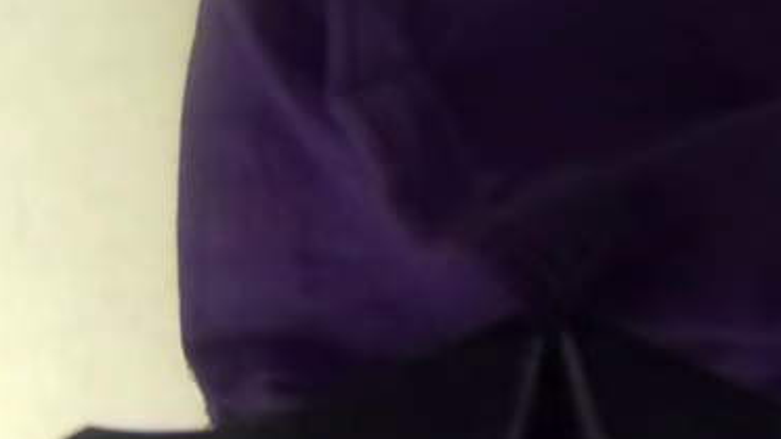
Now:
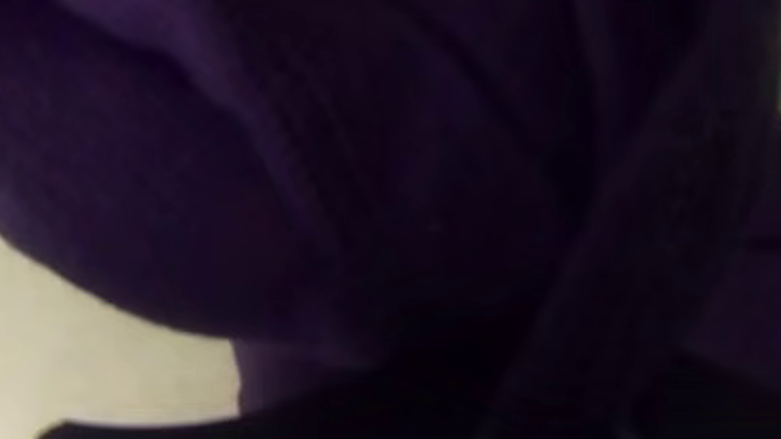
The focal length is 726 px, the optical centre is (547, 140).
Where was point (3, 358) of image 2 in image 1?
out of view
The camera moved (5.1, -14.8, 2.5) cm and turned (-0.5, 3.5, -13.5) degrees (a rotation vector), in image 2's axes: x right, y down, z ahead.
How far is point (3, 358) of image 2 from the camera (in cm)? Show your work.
Match in image 1: out of view, so can't triangulate
Estimated depth ~ 15.1 cm
